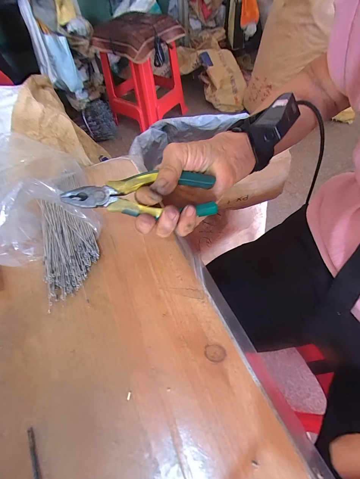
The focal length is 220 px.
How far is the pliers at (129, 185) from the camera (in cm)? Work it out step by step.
Edges: (66, 202), (215, 202)
Actual size across the line of sight: about 15.9 cm
Size in pixels = 215 - 66 = 149 px
Depth = focal length * actual size / size in pixels = 220 * 15.9 / 149 = 23.5 cm
